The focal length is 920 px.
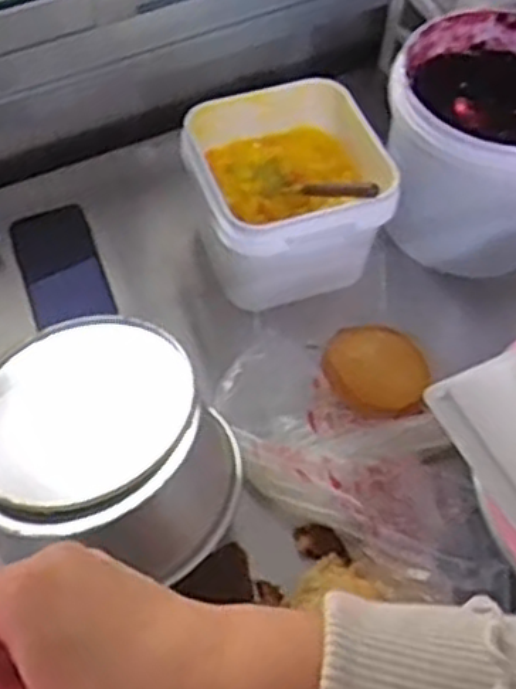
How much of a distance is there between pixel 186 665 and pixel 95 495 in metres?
0.31

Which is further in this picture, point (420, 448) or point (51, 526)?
point (420, 448)

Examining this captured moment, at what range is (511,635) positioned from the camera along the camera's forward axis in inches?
14.61

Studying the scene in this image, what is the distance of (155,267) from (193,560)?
16.29 inches

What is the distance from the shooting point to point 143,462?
66.2 centimetres

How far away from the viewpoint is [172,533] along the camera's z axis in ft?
2.29

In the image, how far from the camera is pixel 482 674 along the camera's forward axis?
1.163 feet

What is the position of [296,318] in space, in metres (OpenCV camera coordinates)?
(0.045, -0.032, 1.087)

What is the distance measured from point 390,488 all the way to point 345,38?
1.819 feet

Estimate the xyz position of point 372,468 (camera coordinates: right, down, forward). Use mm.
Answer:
(92, 100, 764)

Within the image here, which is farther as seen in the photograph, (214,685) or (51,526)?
(51,526)

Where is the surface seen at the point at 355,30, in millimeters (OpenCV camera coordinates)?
(112, -364, 1043)

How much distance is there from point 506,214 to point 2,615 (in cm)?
64.0

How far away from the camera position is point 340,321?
106.7 cm

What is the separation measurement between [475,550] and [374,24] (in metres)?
0.61

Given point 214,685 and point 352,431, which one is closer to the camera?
point 214,685

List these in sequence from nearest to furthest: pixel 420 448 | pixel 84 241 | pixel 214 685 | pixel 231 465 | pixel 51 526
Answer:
pixel 214 685 → pixel 51 526 → pixel 231 465 → pixel 420 448 → pixel 84 241

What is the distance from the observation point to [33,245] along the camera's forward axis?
890mm

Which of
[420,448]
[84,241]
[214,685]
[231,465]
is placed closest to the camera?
[214,685]

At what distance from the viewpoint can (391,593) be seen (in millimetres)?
711

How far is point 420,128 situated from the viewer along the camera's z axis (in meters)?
0.81

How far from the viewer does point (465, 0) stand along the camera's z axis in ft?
3.02

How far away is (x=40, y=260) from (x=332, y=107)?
0.32 m
